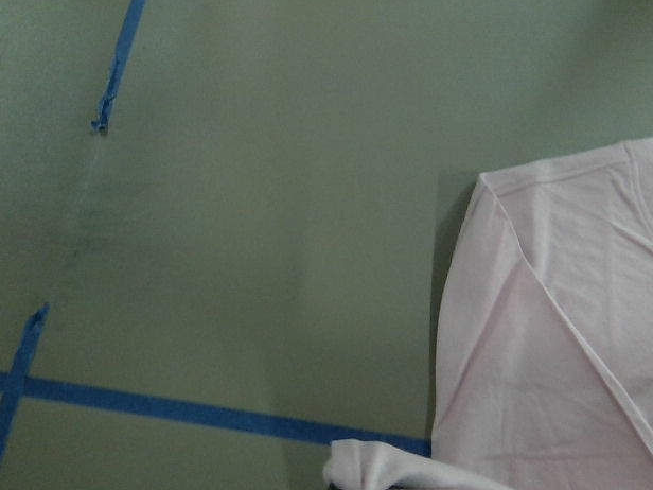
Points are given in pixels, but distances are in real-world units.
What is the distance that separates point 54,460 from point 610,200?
338 millimetres

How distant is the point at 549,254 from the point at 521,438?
0.339 feet

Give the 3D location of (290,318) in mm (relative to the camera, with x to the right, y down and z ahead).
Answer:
(-19, 40, 269)

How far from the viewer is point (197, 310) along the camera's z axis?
0.269m

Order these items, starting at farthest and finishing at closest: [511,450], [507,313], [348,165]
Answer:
[348,165] > [507,313] > [511,450]

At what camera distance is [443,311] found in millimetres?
271

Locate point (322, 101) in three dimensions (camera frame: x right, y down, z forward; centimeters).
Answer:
(-0.2, -9.1, 31.2)

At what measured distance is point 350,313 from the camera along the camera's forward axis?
0.887ft

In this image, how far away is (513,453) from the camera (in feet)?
0.819

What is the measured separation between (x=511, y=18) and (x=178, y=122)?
233 mm

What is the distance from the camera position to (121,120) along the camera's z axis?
0.303 meters

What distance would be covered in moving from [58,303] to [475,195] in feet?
0.800

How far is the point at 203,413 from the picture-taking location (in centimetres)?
25.3

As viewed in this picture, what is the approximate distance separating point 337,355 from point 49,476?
155mm

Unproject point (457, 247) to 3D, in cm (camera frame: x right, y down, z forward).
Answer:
(7.5, 0.2, 28.3)

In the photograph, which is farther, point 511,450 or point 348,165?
point 348,165

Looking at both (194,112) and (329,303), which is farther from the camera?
(194,112)

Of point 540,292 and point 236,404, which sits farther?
point 540,292

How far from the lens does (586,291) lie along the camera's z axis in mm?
279

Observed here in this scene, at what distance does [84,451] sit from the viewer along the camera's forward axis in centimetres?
24.5

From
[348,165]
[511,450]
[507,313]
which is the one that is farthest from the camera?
[348,165]

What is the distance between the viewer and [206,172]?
0.966ft

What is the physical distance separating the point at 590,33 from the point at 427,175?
15.9 cm
